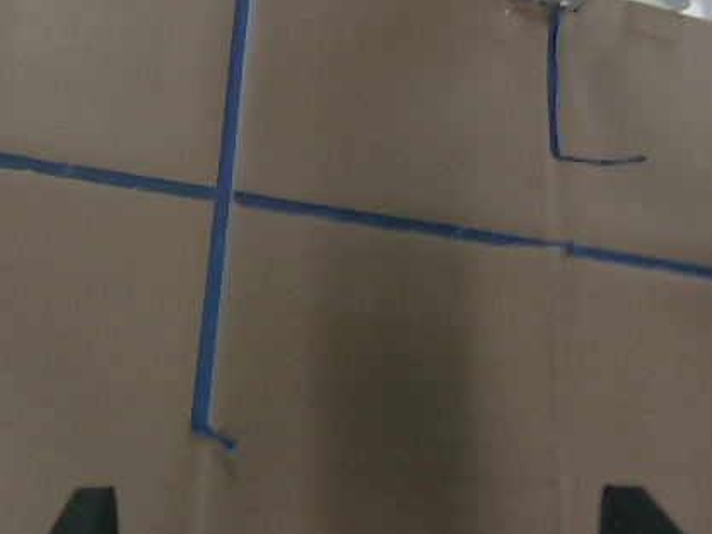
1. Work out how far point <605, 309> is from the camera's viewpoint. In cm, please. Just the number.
56.9
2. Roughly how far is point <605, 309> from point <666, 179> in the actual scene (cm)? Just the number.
12.2
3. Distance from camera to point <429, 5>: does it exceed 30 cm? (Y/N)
Y
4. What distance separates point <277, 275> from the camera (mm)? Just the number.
502
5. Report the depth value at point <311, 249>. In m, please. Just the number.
0.512
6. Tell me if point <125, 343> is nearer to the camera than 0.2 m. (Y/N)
N
